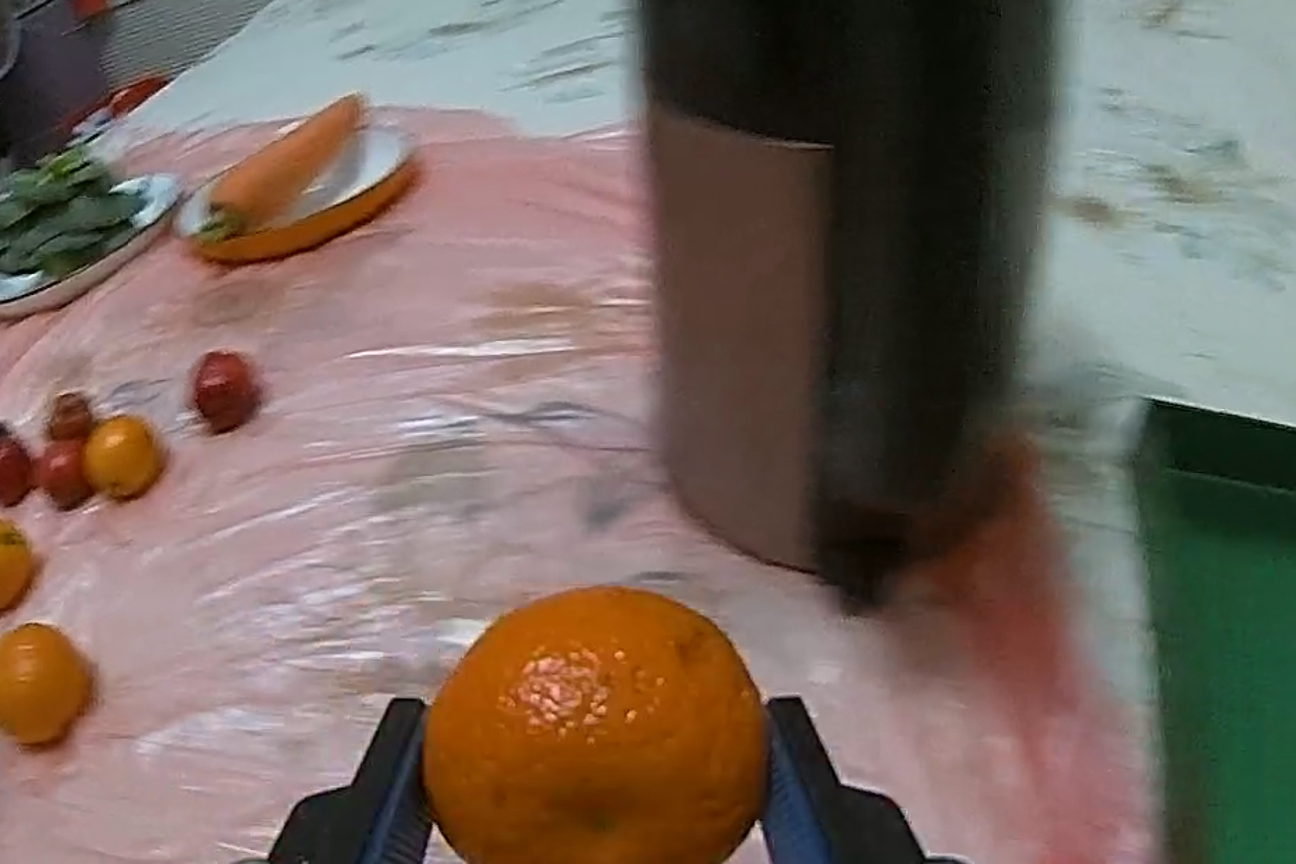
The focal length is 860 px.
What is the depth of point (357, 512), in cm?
31.8
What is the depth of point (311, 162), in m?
0.530
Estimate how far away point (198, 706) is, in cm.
26.0
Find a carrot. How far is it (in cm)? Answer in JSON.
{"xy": [266, 180], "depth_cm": 49.6}
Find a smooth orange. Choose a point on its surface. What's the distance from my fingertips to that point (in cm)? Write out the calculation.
Where the fingertips would meet: at (600, 731), depth ≈ 12.9 cm
Smooth orange: at (599, 732), depth ≈ 9.7 cm
Ahead = object depth − fingertip depth = 9.7 − 12.9 = -3.2 cm
Right of the fingertips ≈ 0.0 cm
Down from the fingertips ≈ -0.9 cm
Total distance = √(ahead² + right² + down²) = √((-3.2)² + 0.0² + (-0.9)²) = 3.3 cm
